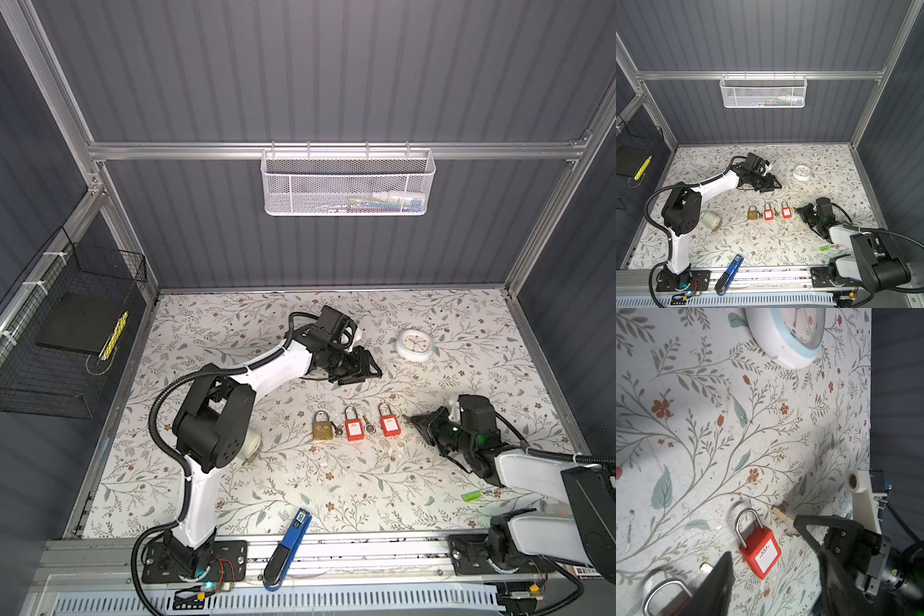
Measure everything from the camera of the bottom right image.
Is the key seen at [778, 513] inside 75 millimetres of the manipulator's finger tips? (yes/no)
No.
